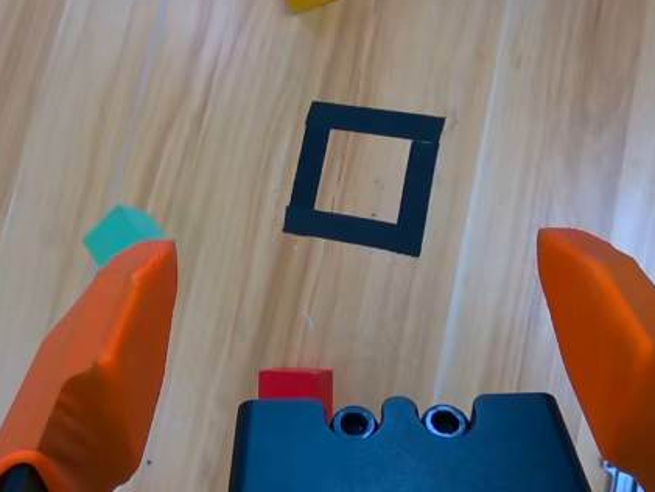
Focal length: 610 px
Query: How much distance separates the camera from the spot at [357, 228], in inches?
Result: 17.4
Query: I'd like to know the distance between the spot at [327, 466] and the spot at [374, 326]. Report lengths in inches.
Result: 14.0
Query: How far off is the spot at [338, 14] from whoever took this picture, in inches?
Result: 18.4
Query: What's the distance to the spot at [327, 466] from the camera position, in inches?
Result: 2.9
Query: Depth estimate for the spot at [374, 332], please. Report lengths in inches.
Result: 16.8
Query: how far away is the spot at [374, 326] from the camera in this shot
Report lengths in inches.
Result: 16.9
